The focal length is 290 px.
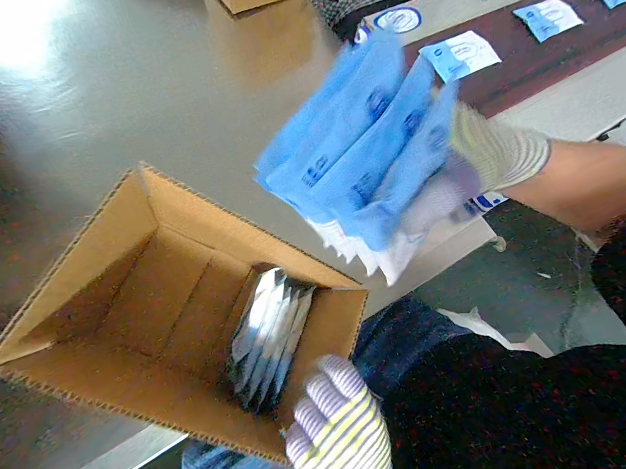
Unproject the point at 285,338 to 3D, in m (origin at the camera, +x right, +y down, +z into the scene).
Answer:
(-0.032, 0.121, 0.340)

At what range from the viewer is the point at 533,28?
0.634 m

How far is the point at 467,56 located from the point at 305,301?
0.548 metres

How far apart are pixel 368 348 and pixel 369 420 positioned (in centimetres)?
24.9

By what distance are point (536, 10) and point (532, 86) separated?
6.15 inches

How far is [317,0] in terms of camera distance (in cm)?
94.2

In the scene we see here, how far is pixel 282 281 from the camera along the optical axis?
0.350m

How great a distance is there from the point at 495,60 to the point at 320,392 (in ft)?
2.206

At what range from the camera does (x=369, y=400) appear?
0.231 m

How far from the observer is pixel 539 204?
0.366 m

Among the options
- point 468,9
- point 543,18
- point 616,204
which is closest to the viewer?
point 616,204

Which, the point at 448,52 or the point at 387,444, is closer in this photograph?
the point at 387,444

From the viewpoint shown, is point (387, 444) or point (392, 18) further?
point (392, 18)

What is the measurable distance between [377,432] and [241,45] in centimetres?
88.3

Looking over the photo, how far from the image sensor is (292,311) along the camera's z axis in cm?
34.9

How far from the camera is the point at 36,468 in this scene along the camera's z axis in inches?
18.66

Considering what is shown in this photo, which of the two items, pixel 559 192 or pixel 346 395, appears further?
pixel 559 192

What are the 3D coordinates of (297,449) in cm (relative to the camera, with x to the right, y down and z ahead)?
(-1.2, 16.2, 21.9)

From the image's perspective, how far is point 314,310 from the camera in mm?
361

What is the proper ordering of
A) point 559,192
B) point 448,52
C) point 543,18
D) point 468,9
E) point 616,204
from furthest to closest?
1. point 468,9
2. point 543,18
3. point 448,52
4. point 559,192
5. point 616,204

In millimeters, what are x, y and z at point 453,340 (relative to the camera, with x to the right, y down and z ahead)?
(206, 156, 428)

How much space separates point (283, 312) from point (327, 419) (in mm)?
137

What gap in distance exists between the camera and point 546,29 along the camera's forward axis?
637 millimetres
